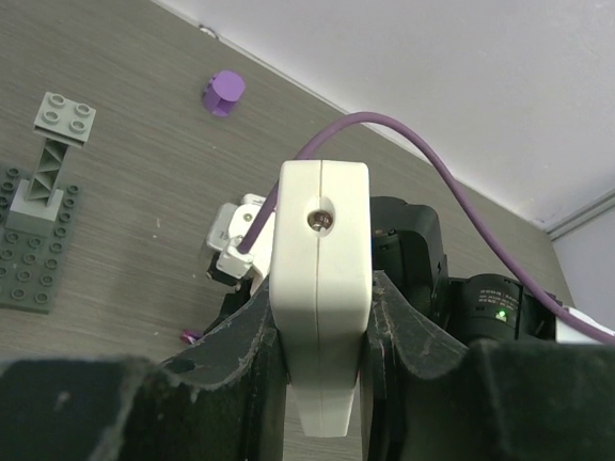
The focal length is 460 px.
Give the depth of the surface at 357,167 relative to the camera.

The estimated depth of the surface at 357,167 from the camera is 98 mm.

What's the depth to the surface at 518,305?

In this image, the depth of the surface at 518,305 is roughly 305 mm.

How far away from the viewer does the surface at 401,37 sit?

As far as I can tell, the surface at 401,37 is 742 mm from the camera.

how far is it the surface at 527,250 to the surface at 357,167

The 3D distance between the surface at 527,250 and the surface at 357,167 comes to 975 mm.

